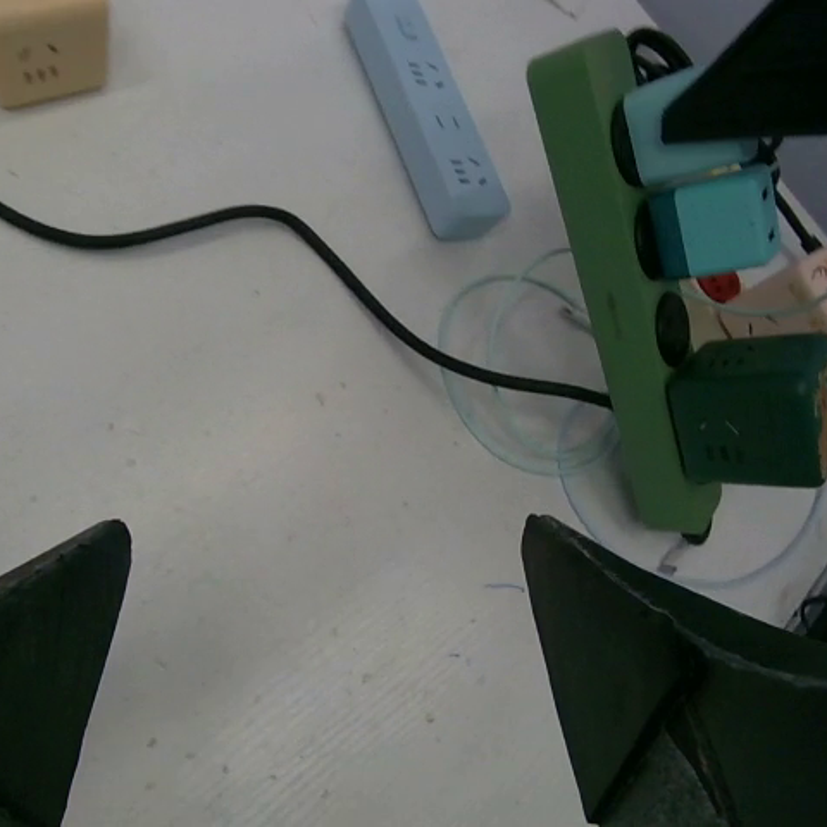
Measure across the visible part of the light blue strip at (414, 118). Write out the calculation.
Real span ~ 5.0 cm
Edges: (388, 130), (462, 97)
Span in pixels = sqrt((462 - 388)**2 + (130 - 97)**2) = 81 px
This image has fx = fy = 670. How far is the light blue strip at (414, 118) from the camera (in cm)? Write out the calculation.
Distance = focal length * real span / span in pixels = 670 * 5.0 / 81 = 41.4 cm
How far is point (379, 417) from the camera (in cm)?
35.0
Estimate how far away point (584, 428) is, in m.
0.395
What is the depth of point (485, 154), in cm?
40.1
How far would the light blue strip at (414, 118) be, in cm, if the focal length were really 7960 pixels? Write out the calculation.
Distance = focal length * real span / span in pixels = 7960 * 5.0 / 81 = 491.4 cm
